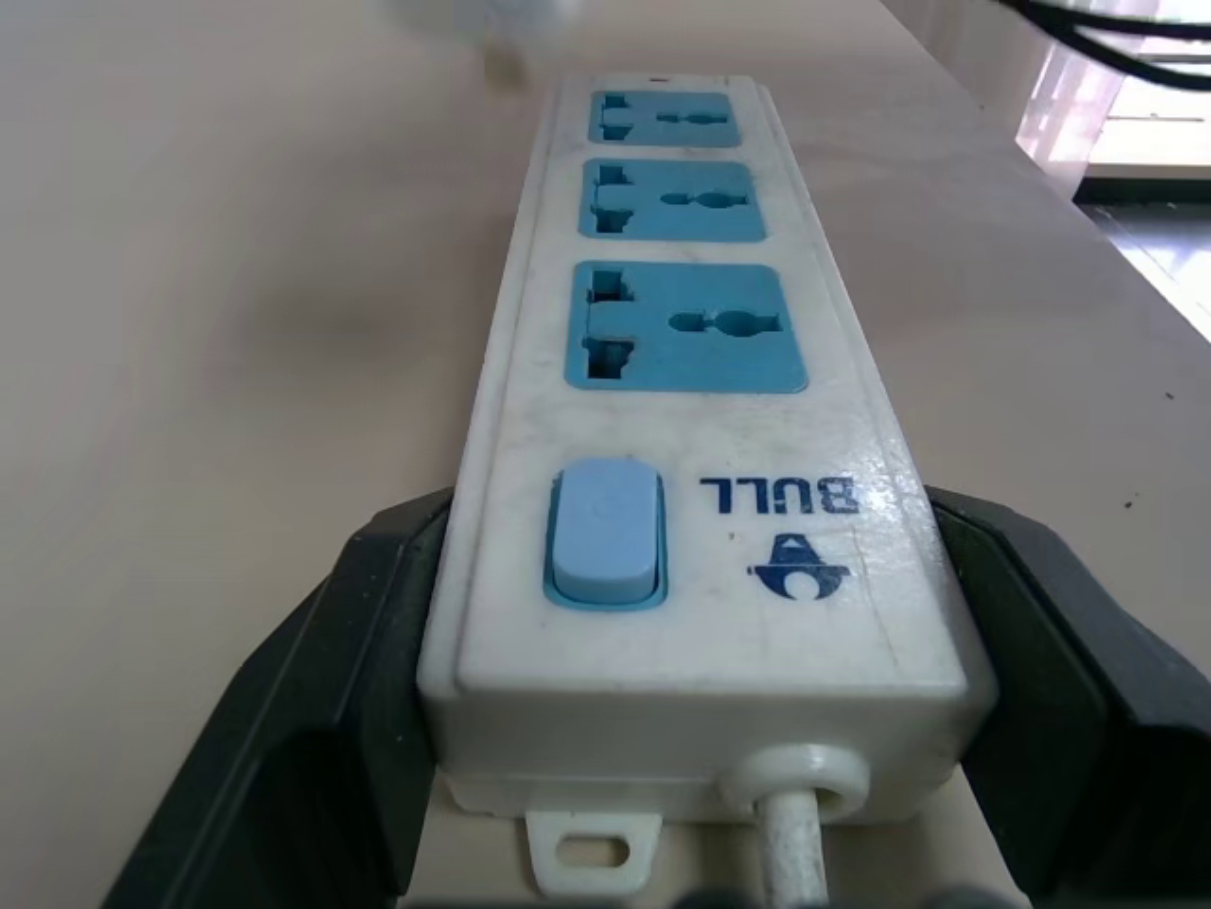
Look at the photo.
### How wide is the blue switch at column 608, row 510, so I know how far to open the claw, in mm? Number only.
12

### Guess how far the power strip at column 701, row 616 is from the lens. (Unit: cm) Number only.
7.5

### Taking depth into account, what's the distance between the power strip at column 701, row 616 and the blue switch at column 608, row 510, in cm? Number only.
1.5

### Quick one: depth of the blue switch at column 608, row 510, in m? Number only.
0.080

